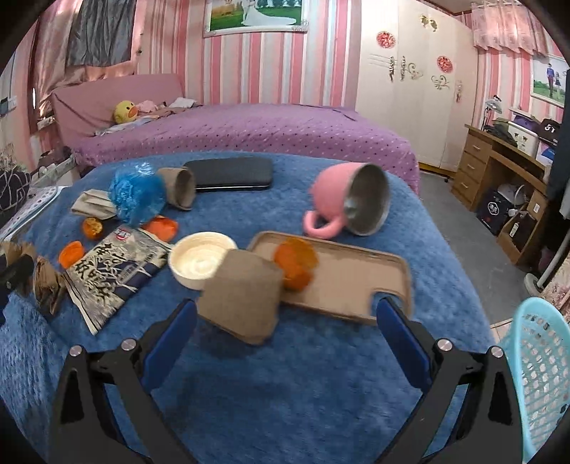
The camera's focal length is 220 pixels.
The real-world width of the flattened cardboard tube at (x=243, y=296) is close to 0.052 m.
The distance from the camera to the flattened cardboard tube at (x=243, y=296) comes out to 0.136 m.
